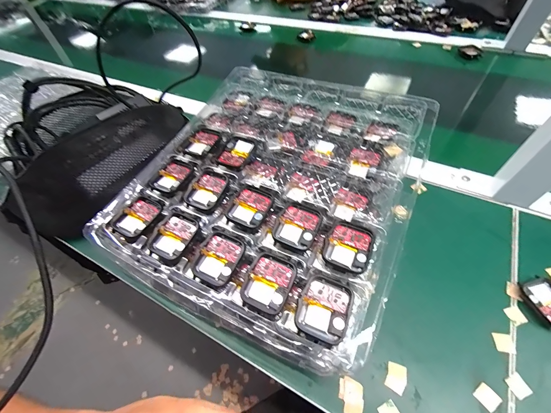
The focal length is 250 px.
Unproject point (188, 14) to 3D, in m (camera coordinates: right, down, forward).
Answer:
(-0.280, -0.618, 0.814)

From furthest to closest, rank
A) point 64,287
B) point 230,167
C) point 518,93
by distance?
point 64,287 → point 518,93 → point 230,167

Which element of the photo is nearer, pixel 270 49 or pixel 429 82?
pixel 429 82

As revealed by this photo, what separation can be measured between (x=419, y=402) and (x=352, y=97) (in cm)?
32.0

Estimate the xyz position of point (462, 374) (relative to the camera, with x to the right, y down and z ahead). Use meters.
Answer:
(0.168, 0.151, 0.228)

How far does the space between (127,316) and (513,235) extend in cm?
116.4

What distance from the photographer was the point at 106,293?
1041 millimetres

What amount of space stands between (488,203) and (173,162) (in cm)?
39.9

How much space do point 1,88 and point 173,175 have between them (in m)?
0.531

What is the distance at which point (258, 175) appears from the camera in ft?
0.903

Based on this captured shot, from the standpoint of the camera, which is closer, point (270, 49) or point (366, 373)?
point (366, 373)

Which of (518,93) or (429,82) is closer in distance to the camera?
(518,93)

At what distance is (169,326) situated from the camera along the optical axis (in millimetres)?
940

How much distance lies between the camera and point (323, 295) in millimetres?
194

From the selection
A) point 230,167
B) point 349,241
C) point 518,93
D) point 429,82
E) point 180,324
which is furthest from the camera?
point 180,324

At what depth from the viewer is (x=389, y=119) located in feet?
0.970

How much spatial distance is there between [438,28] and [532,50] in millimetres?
200

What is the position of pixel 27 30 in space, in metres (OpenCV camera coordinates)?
(-1.397, -0.989, 1.425)

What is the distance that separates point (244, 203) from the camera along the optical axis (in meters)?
0.249

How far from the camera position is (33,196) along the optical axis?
33.7 cm

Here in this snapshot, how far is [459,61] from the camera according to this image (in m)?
0.574

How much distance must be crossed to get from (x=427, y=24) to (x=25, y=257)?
173.4 centimetres

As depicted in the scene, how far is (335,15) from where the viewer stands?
71.0cm
